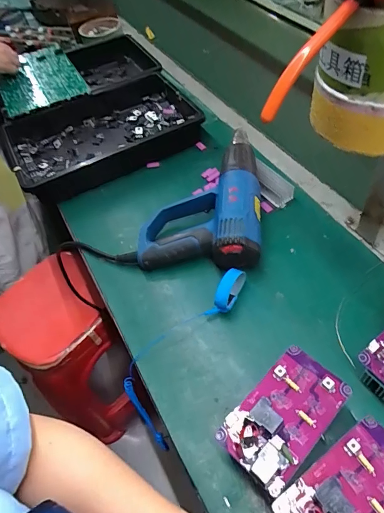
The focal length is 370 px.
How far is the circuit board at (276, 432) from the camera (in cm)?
39.7
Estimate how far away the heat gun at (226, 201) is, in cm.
63.5
